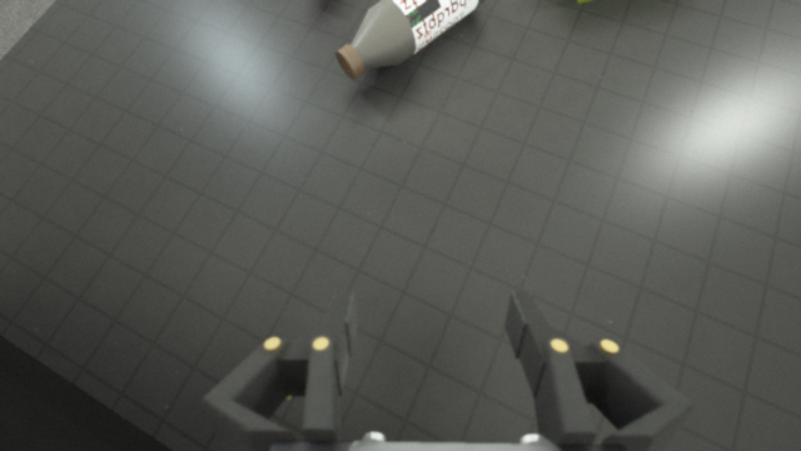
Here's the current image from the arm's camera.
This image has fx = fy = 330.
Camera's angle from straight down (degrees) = 16
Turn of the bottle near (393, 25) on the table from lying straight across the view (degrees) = 40
